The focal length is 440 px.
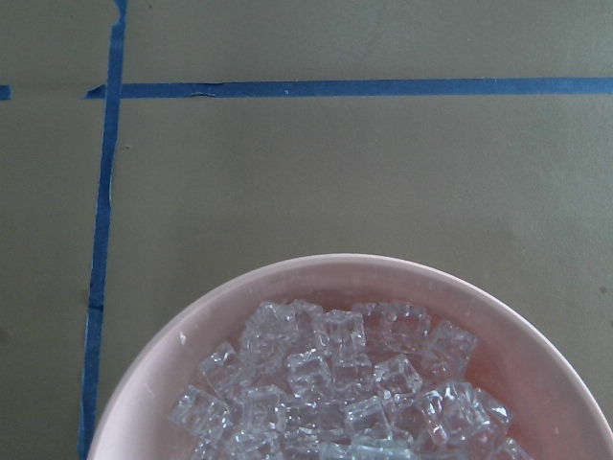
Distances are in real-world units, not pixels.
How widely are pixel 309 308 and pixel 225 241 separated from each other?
0.274ft

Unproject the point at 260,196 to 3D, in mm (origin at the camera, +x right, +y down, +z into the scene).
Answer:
(-30, -20, 278)

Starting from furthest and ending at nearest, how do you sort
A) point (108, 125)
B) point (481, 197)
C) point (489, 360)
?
point (108, 125) > point (481, 197) > point (489, 360)

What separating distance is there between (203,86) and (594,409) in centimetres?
26.6

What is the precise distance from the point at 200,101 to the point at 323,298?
0.515 feet

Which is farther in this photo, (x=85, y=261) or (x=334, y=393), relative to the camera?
(x=85, y=261)

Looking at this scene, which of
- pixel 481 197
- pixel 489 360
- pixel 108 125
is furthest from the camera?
pixel 108 125

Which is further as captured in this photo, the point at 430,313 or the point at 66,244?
the point at 66,244

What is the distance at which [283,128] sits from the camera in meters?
0.281

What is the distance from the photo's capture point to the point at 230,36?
290mm

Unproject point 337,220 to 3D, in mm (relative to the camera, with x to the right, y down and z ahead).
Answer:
(18, -5, 273)

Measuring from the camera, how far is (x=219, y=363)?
0.223 meters

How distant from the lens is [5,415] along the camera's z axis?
27.5 cm

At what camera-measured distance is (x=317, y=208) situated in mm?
275

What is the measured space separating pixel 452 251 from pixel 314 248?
8.3 centimetres

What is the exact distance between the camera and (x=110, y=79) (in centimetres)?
29.3

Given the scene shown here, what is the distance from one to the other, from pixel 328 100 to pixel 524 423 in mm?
207

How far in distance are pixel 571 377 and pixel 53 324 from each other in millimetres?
283

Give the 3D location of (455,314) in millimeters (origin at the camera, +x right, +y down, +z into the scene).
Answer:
(66, 39, 198)

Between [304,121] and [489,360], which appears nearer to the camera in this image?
[489,360]

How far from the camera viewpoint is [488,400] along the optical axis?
0.684 feet

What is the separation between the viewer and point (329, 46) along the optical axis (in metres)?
0.285

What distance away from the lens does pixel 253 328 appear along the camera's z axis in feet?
0.719
